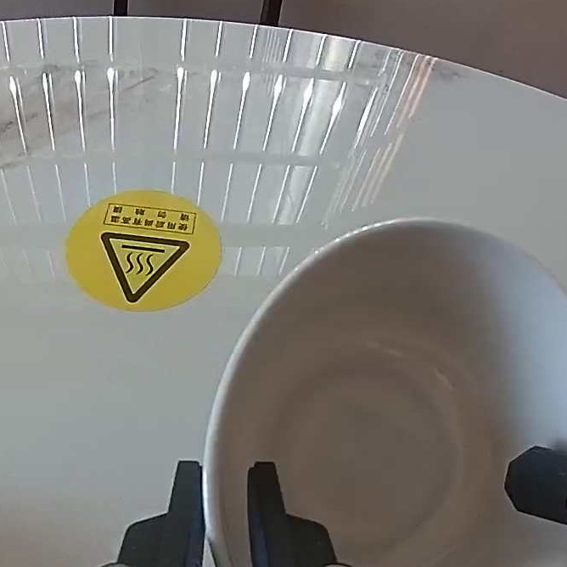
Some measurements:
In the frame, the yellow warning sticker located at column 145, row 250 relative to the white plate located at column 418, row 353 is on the left.
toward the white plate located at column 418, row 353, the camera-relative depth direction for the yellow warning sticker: closer
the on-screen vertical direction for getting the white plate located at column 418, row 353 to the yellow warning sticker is up
